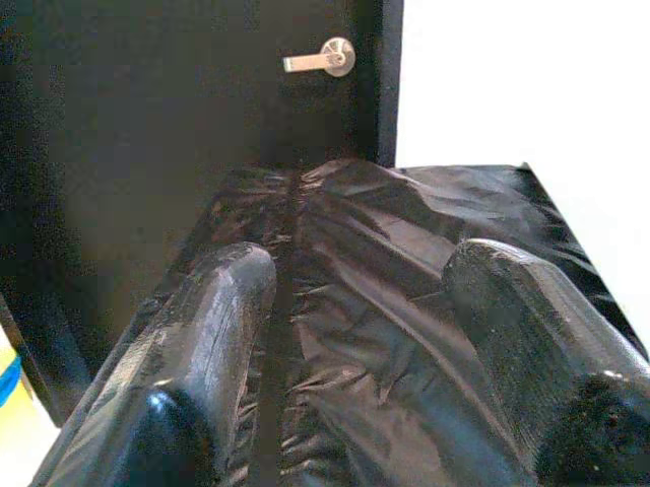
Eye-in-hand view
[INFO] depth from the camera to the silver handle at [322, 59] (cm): 74.4
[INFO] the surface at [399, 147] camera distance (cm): 72.6
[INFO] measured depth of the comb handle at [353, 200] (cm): No comb handle in view.
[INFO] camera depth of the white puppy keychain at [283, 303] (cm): Not visible.
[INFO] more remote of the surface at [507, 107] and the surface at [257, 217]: surface at [507, 107]
